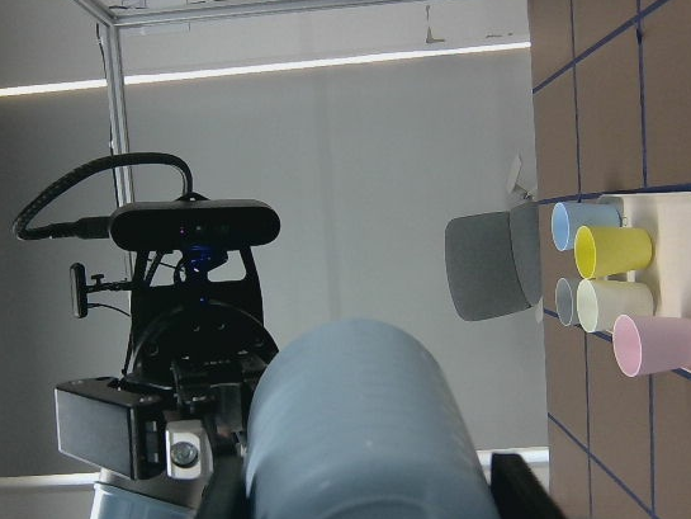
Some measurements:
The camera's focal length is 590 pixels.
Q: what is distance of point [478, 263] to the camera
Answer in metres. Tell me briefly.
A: From the lens, point [478, 263] is about 2.20 m away.
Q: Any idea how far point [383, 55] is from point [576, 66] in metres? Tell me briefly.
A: The distance from point [383, 55] to point [576, 66] is 1.52 m.
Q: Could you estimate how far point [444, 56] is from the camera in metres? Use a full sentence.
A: As far as I can tell, point [444, 56] is 2.45 m from the camera.
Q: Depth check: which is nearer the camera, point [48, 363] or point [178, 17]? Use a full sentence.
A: In the depth comparison of point [48, 363] and point [178, 17], the closer one is point [178, 17].
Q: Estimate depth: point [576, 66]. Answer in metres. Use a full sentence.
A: As far as I can tell, point [576, 66] is 1.05 m from the camera.
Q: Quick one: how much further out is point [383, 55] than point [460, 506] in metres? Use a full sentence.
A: Behind point [460, 506], at a greater camera distance, sits point [383, 55], by 2.34 m.
